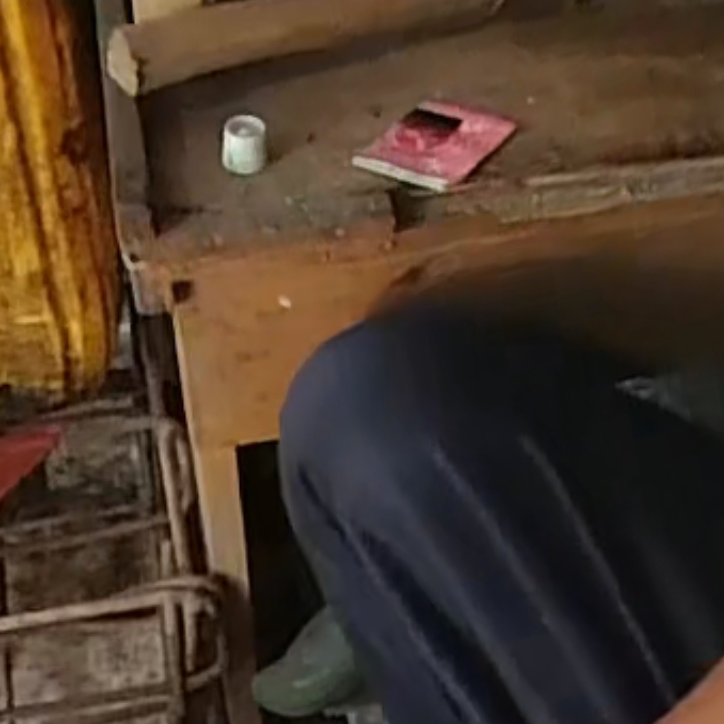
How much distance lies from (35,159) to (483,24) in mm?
226

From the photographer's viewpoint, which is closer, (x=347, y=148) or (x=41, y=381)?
(x=347, y=148)

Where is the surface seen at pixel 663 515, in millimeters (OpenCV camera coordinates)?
(120, 61, 469)

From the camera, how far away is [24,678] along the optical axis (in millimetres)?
811

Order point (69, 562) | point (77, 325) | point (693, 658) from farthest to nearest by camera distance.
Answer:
point (69, 562) → point (77, 325) → point (693, 658)

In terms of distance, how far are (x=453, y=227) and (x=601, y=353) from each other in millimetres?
117

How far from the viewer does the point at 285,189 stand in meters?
0.459

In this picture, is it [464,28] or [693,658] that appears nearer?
[693,658]

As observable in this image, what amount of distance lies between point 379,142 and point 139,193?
0.349 ft

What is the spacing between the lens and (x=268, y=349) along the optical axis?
51.1 centimetres

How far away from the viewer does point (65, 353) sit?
665mm

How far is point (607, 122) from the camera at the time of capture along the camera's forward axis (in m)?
0.498

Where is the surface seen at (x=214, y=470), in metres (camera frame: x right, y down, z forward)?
(-0.069, 0.051, 0.563)

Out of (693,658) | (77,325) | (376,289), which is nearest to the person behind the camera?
(693,658)

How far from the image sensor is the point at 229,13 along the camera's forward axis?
0.476 metres

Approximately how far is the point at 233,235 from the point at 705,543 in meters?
0.222

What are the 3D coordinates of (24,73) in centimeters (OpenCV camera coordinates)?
(-15.6, -13.4, 55.1)

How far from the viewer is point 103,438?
3.070 ft

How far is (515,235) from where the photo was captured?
0.475 metres

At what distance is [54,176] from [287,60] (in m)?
0.162

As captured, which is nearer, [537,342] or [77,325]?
[537,342]

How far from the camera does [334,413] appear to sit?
1.505ft

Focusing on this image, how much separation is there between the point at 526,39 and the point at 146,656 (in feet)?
1.647
